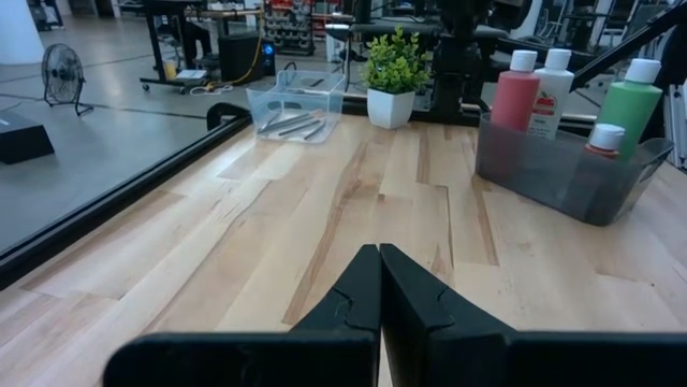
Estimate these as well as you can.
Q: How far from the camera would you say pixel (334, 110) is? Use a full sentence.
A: Looking through the camera, pixel (334, 110) is about 0.656 meters away.
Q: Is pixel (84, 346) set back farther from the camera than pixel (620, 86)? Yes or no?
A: No
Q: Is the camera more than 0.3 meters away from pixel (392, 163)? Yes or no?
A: Yes
